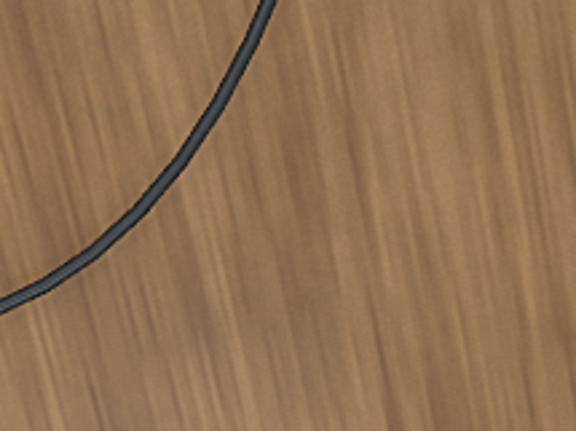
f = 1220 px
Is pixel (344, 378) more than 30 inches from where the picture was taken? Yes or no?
no
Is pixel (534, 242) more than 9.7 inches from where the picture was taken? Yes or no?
yes
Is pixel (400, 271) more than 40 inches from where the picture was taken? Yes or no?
no
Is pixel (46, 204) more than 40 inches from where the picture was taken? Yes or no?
no
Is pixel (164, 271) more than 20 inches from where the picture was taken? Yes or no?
no
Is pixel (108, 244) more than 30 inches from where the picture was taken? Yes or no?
no
